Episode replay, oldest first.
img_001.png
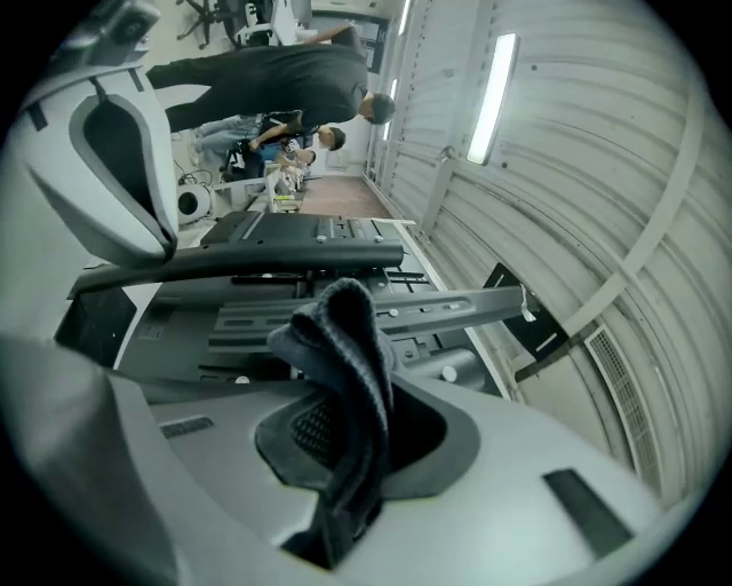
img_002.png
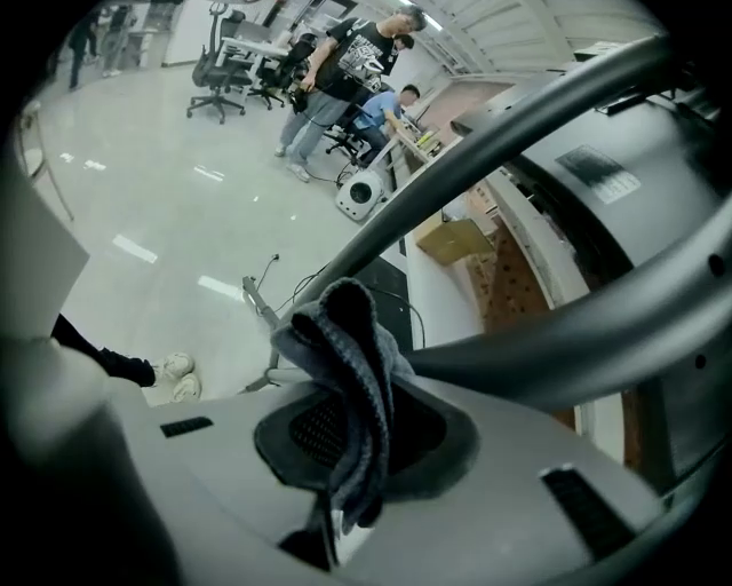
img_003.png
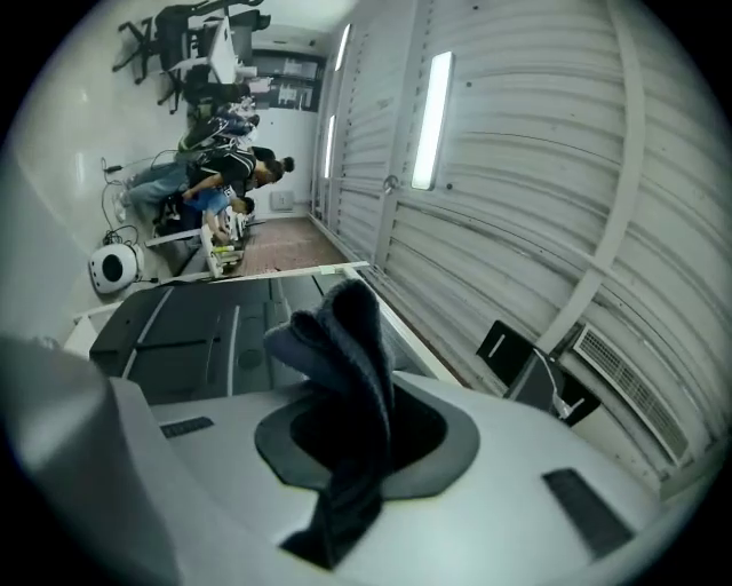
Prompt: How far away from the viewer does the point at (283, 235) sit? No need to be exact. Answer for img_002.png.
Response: The point at (283, 235) sits about 101cm away.

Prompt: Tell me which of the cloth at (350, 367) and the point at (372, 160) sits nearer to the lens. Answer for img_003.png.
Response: The cloth at (350, 367) is the nearer one.

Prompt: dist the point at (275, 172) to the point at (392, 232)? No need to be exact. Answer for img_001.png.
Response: Best guess: 195cm.

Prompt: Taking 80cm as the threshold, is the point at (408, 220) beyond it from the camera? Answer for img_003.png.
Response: yep

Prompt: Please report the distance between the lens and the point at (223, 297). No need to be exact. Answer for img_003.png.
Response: Roughly 37cm from the viewpoint.

